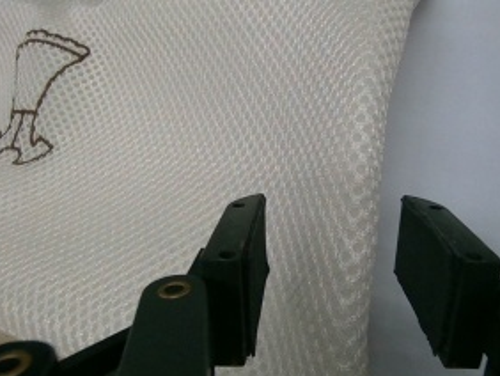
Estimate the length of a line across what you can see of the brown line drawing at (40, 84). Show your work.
Real size ≈ 6.8 cm
Opposite edges: (14, 150), (59, 36)
Size in pixels = √((59 - 14)² + (150 - 36)²) = 123 px
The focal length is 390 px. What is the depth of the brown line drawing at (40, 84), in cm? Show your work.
Depth = focal length · real size / size in pixels = 390 · 6.8 / 123 = 21.6 cm
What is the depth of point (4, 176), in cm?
18.9
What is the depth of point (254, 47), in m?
0.182
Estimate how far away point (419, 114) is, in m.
0.168
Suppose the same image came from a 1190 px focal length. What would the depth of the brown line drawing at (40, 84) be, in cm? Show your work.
Depth = focal length · real size / size in pixels = 1190 · 6.8 / 123 = 65.8 cm
